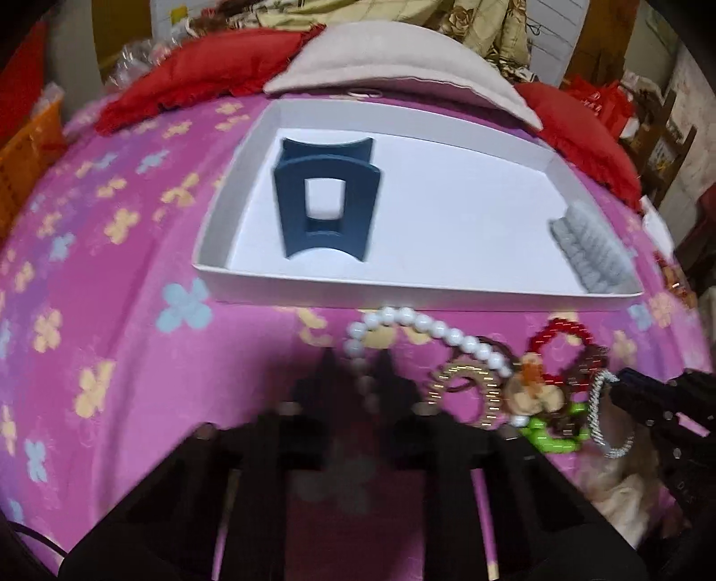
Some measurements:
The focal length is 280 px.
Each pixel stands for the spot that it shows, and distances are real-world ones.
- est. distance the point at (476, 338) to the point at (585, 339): 105 millimetres
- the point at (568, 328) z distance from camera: 150 millimetres
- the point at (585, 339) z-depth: 148 millimetres
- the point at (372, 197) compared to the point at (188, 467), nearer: The point at (188, 467)
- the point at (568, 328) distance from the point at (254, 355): 202 millimetres
